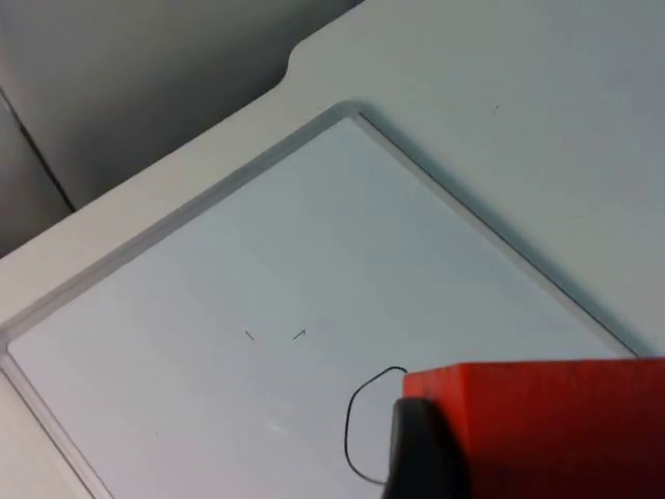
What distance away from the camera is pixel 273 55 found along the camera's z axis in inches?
26.57

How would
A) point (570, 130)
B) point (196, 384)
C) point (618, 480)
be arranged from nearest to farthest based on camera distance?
point (618, 480), point (196, 384), point (570, 130)

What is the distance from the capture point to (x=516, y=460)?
9.8 centimetres

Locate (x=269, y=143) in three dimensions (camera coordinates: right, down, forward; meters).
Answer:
(-0.062, -0.110, 0.599)

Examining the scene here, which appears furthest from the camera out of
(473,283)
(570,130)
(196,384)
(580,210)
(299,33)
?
(299,33)

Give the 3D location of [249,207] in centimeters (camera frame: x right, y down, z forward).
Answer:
(-7.6, -4.7, 56.1)

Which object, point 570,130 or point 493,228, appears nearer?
point 493,228

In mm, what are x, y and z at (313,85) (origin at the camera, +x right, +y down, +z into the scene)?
(-23, -175, 639)

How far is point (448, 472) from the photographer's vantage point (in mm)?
84

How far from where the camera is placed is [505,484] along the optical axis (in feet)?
0.320

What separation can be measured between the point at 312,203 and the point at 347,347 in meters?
0.138

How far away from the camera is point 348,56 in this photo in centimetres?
65.9

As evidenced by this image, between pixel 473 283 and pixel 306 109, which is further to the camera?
pixel 306 109

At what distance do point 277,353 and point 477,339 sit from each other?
161mm

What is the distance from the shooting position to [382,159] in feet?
1.943

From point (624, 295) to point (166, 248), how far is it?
0.392 metres

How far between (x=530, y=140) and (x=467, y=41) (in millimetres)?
138

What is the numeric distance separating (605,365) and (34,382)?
0.471 meters

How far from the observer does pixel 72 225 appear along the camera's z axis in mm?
549

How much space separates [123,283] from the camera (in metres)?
0.521

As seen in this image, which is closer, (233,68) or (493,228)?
(493,228)

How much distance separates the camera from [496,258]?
1.810 ft

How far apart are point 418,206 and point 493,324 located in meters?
0.125
